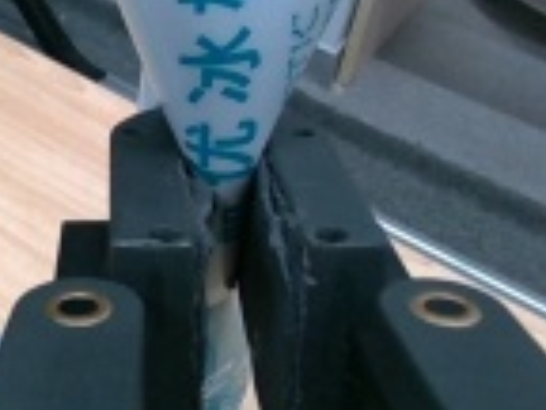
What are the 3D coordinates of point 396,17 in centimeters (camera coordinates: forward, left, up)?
(172.7, -24.8, 38.8)

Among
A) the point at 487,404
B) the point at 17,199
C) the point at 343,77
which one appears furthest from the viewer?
the point at 343,77

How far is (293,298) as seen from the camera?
0.265ft

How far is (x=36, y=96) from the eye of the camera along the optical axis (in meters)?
0.514

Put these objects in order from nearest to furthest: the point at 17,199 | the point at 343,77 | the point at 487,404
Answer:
the point at 487,404, the point at 17,199, the point at 343,77

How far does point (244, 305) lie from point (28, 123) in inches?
16.80

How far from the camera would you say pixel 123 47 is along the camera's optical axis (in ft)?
5.195

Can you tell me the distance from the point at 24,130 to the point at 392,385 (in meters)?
0.452

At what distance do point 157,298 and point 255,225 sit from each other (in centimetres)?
1.9

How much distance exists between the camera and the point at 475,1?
192.9 centimetres

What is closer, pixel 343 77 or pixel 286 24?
pixel 286 24

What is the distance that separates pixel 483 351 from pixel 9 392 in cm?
3.7

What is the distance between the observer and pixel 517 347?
0.233ft

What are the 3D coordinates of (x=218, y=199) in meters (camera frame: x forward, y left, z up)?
(0.095, 0.007, 0.001)

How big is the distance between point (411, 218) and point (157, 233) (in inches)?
52.54

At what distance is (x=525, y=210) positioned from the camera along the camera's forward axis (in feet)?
4.780

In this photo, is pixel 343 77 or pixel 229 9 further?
pixel 343 77

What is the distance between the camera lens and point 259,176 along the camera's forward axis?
0.094 meters

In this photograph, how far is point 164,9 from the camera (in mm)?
79

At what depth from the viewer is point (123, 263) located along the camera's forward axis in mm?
77

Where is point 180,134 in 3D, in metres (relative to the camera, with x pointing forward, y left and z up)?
(0.089, 0.010, 0.008)

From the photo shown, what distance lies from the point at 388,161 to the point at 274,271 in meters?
1.412
